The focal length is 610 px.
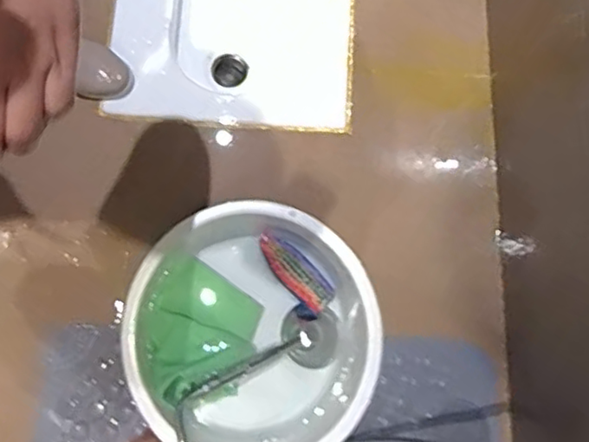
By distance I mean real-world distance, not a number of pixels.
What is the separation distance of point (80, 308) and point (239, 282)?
0.263m

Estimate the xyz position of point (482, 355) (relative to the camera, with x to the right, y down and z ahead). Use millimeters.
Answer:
(280, 192, 1019)

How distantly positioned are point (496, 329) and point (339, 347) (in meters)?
0.245

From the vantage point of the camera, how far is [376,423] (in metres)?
1.025

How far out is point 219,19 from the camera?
1210mm

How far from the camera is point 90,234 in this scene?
1015mm

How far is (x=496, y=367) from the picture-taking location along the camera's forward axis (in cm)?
101.9

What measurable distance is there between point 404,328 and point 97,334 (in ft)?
1.594

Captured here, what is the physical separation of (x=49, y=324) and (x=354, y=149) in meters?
0.575

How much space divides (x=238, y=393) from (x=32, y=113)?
0.744m

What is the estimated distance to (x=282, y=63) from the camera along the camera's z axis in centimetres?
114.0

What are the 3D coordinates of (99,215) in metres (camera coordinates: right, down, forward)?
(-0.330, -0.013, 1.021)

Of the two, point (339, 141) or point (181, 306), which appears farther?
point (339, 141)

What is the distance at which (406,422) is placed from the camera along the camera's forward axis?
102.5 centimetres

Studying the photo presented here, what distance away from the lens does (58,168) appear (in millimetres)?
1015

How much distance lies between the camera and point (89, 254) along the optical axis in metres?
1.015

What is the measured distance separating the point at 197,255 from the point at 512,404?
1.712ft

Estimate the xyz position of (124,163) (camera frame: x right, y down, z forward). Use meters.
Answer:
(-0.295, -0.101, 1.035)

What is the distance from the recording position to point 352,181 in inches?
41.93
